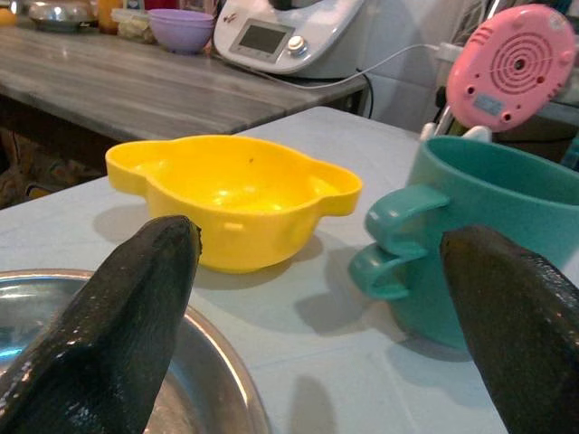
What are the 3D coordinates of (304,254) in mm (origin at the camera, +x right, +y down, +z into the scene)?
(10, 27, 244)

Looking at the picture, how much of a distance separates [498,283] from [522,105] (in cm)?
47.8

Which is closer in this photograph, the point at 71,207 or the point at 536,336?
the point at 536,336

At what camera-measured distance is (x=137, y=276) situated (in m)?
0.066

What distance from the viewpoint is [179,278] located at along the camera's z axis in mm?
84

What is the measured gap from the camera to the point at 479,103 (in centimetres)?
45.9

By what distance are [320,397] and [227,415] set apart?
0.050 m

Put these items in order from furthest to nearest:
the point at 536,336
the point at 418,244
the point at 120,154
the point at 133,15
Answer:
the point at 133,15 > the point at 120,154 > the point at 418,244 > the point at 536,336

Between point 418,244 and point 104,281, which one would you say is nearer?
point 104,281

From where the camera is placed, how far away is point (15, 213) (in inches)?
9.08

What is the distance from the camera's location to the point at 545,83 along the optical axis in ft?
1.466

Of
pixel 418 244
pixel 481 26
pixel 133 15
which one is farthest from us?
pixel 133 15

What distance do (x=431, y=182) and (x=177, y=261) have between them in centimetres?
12.1

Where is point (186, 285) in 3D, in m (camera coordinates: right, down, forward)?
(-0.025, 0.017, 0.090)

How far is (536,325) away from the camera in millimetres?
64

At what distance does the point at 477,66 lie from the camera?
0.445m

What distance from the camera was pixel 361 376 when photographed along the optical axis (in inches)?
6.62

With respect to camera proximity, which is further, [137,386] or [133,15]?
[133,15]

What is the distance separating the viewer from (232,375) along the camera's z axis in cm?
12.7

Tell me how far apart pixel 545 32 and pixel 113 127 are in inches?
19.81

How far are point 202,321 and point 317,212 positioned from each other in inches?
3.31

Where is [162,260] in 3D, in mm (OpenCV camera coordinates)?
(-26, 9, 74)

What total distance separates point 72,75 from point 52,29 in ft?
1.358
